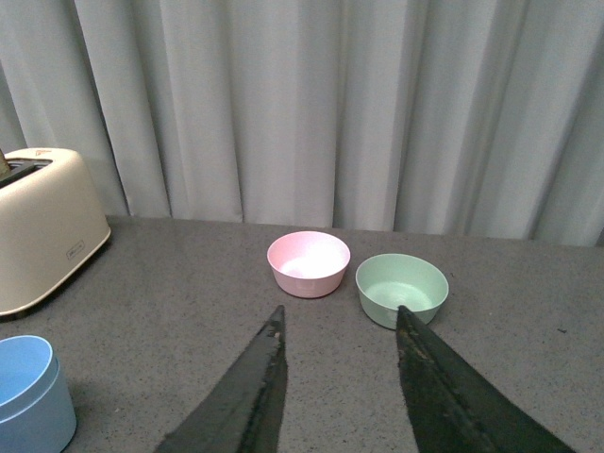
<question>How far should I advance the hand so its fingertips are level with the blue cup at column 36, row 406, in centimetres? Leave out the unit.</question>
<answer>11.4</answer>
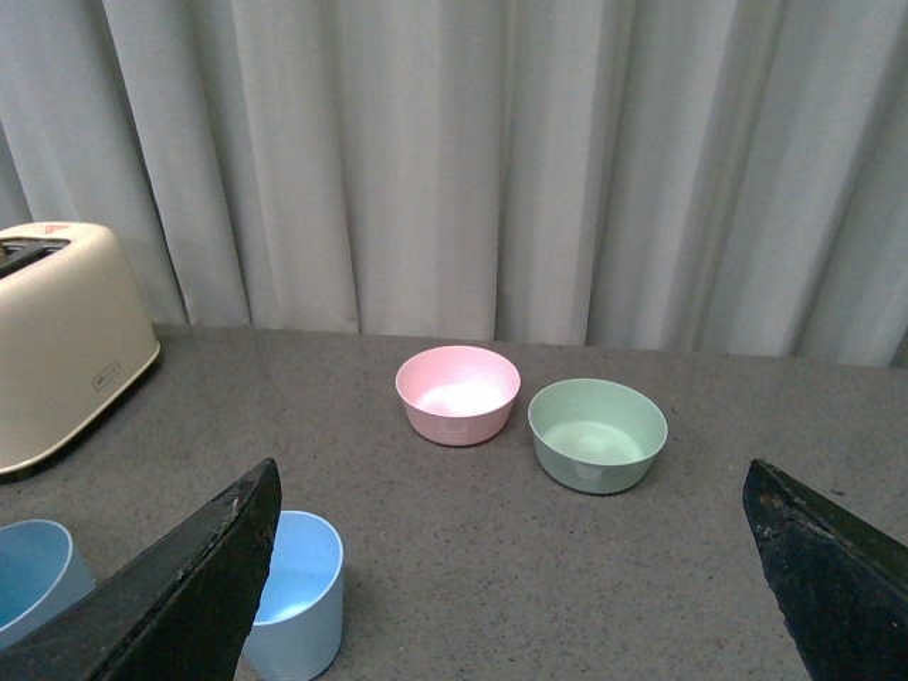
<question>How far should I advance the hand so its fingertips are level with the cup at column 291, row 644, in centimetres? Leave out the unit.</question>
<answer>10.7</answer>
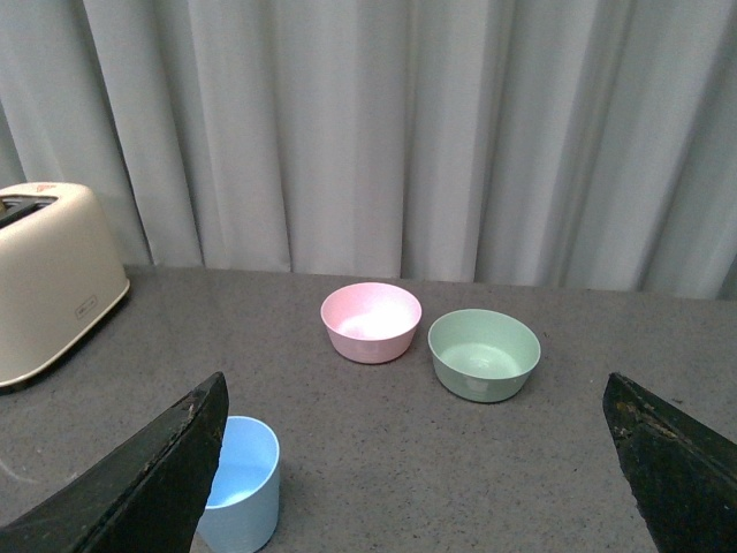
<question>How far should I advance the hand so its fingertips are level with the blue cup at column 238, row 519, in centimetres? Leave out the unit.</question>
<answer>10.7</answer>
